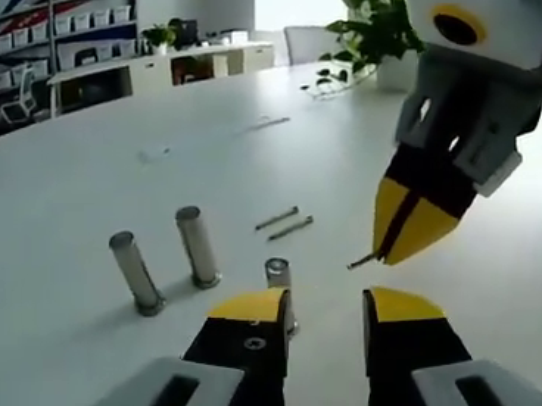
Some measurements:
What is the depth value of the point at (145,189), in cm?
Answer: 38.4
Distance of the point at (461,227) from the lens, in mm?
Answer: 270
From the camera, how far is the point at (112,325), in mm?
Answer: 204
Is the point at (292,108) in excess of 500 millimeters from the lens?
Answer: yep
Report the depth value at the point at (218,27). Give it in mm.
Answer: 4898
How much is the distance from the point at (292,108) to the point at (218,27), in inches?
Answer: 205.4
